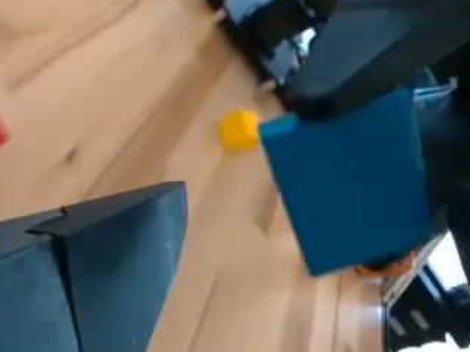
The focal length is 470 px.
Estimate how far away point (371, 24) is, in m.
0.105
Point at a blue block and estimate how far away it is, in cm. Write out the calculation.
Position in the image: (351, 178)
Edge pixels: (284, 202), (424, 168)
Span in the image = √((424 − 284)² + (202 − 168)²) = 144 px
Physical span ≈ 3.2 cm
Distance from the camera = focal length × physical span / span in the image = 470 × 3.2 / 144 = 10.4 cm
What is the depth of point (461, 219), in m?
0.099
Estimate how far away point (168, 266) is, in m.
0.094
